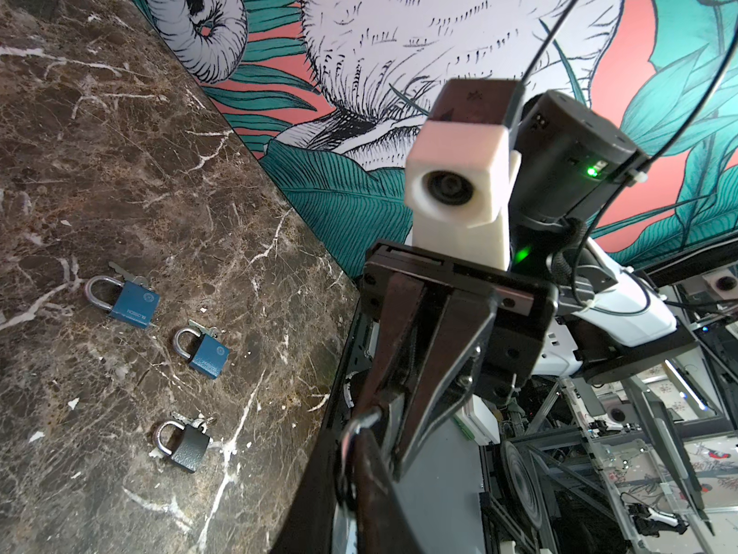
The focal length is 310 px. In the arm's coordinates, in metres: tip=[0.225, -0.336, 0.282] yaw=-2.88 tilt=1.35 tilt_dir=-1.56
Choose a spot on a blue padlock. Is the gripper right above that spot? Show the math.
Blue padlock: at (136, 304)
Where the gripper would land: (62, 536)
Error right in the picture ≈ -0.029 m (measured parallel to the ground, though from here the point appears right of the landing spot)
Error up in the picture ≈ 0.168 m
Picture right, in the arm's axes = (cos(yaw), sin(yaw)) = (cos(-2.88), sin(-2.88)) = (-0.966, -0.259)
Picture up, in the arm's axes = (-sin(yaw), cos(yaw)) = (0.259, -0.966)
Move = error right × picture right + error up × picture up = -0.029 × (-0.966, -0.259) + 0.168 × (0.259, -0.966) = (0.072, -0.155) m
Goal = tip + move = (0.225, -0.336) + (0.072, -0.155) = (0.297, -0.491) m
Length of the move = √(0.072² + (-0.155)²) = 0.171 m
Lined up (within 0.02 m)? 0.171 ≥ 0.02, so no
